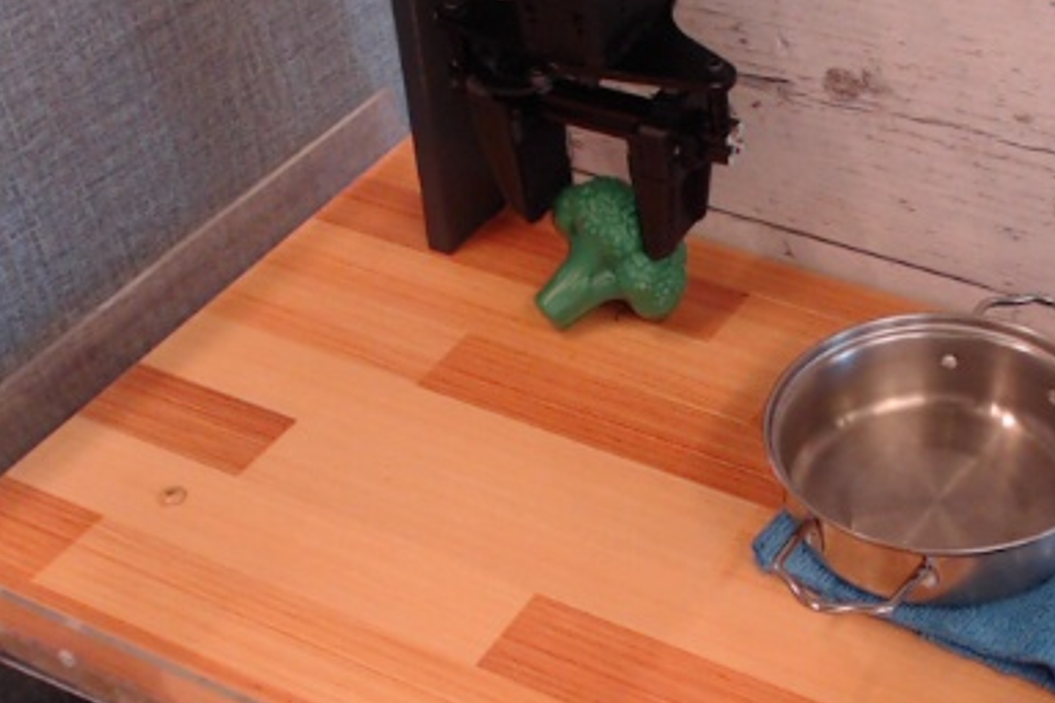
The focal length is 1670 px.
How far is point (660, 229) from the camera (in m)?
0.513
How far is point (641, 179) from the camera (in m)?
0.502
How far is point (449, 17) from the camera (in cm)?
50.9
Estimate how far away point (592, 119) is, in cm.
50.8
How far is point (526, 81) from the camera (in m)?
0.516
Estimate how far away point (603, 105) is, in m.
0.504
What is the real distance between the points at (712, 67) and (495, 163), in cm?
8.6
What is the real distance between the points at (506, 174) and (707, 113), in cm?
7.9
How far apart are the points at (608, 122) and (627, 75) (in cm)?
2.6
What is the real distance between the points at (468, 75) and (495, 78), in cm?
0.9
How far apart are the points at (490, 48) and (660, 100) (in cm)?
6.4
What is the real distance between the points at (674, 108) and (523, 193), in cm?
7.2
